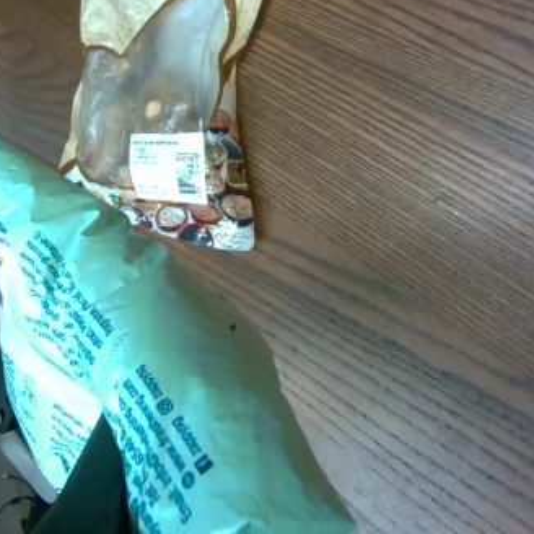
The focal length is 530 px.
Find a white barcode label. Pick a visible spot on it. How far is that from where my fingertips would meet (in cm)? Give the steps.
Where the fingertips would meet: pixel (190, 432), depth ≈ 9.5 cm
White barcode label: pixel (166, 153), depth ≈ 29.8 cm
Forward = object depth − fingertip depth = 29.8 − 9.5 = 20.3 cm
Right of the fingertips ≈ -1.4 cm
Down from the fingertips ≈ -8.3 cm
Total distance = √(forward² + right² + down²) = √(20.3² + (-1.4)² + (-8.3)²) = 22.0 cm
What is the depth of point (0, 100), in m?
0.451
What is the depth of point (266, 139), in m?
0.300
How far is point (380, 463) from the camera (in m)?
0.071
